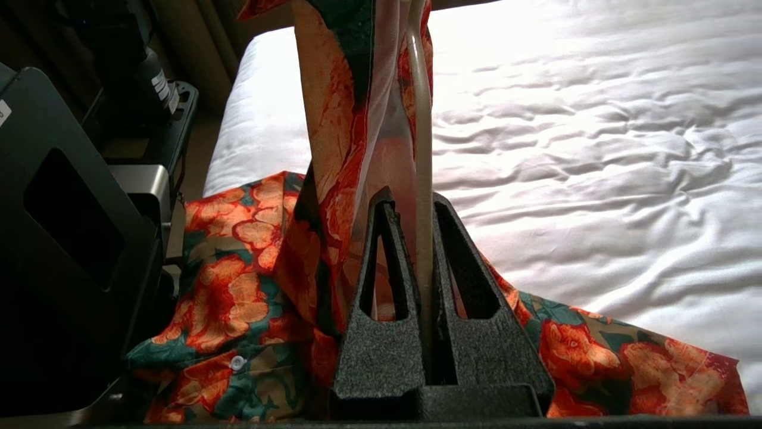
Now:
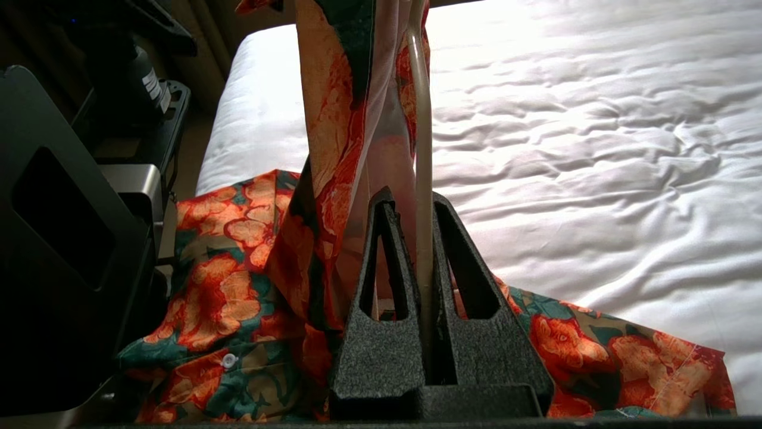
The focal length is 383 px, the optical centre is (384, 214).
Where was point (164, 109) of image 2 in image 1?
[172, 110]
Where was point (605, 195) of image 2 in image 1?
[615, 199]
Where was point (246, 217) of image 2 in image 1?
[254, 218]
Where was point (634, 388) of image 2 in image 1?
[646, 396]
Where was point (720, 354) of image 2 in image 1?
[733, 362]
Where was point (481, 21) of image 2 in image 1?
[489, 23]
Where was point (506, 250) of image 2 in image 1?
[515, 254]
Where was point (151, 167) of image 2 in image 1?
[159, 167]
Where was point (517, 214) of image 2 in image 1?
[525, 217]
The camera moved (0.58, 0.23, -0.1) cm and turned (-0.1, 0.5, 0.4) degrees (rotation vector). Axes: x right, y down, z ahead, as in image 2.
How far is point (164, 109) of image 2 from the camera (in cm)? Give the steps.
In image 1: (172, 110)
Lens distortion: small
Corrected for the turn = (172, 110) rotated by (0.1, -0.5, -0.4) degrees = (167, 110)
Disparity in x = 167 - 164 = 3 px, too small to triangulate
Depth by eye ≈ 61.5 cm
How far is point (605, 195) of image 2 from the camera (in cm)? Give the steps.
In image 1: (615, 199)
Lens distortion: small
Corrected for the turn = (615, 199) rotated by (0.1, -0.5, -0.4) degrees = (610, 197)
Disparity in x = 610 - 605 = 5 px, too small to triangulate
Depth by eye ≈ 45.8 cm
